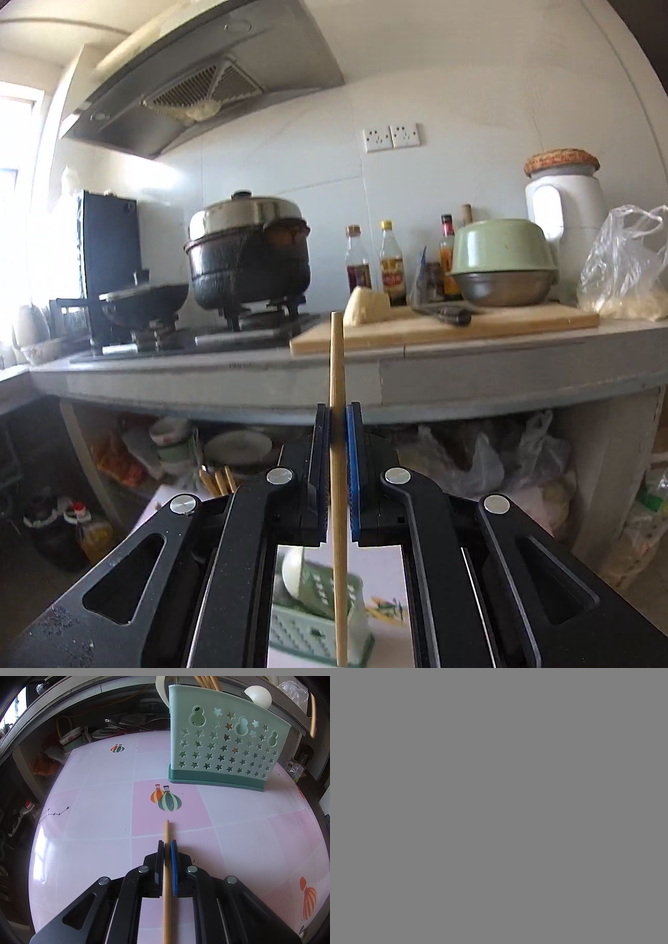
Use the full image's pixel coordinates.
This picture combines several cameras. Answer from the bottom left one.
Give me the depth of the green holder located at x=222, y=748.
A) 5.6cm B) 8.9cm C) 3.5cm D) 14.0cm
D) 14.0cm
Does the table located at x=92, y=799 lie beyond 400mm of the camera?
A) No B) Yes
A) No
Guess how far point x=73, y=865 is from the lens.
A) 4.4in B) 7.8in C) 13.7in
A) 4.4in
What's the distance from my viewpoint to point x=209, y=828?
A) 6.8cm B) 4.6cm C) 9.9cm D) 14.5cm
D) 14.5cm
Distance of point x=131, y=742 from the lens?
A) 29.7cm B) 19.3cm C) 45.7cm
A) 29.7cm
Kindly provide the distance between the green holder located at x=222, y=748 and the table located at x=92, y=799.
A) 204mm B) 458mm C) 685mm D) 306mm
A) 204mm
